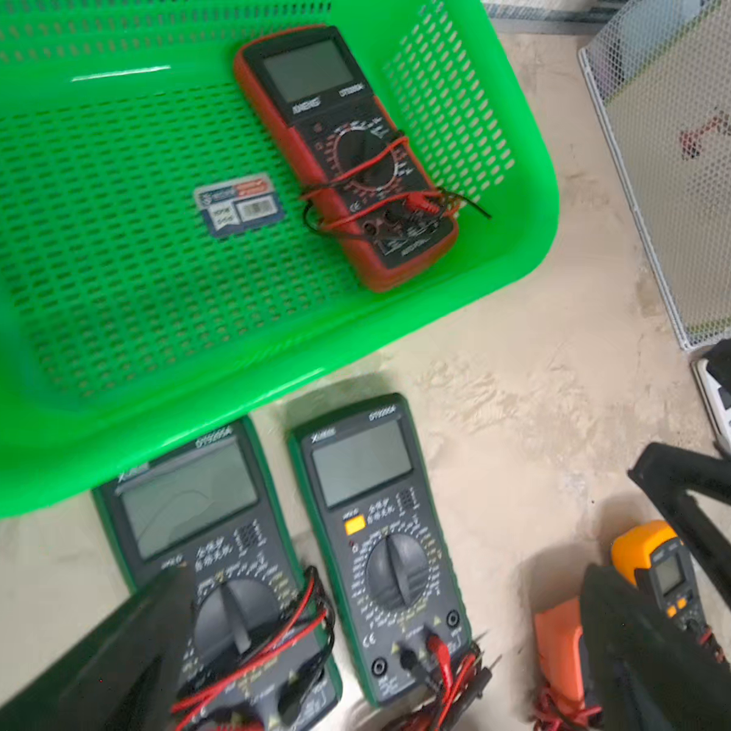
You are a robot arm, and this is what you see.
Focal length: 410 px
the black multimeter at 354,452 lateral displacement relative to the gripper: Left 25 mm
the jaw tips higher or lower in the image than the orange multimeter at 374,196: Lower
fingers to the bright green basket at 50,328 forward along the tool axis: 150 mm
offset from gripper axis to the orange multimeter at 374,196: Left 13 mm; up 53 mm
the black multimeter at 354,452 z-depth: 261 mm
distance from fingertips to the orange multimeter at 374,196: 239 mm
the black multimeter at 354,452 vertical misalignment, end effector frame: Down 81 mm
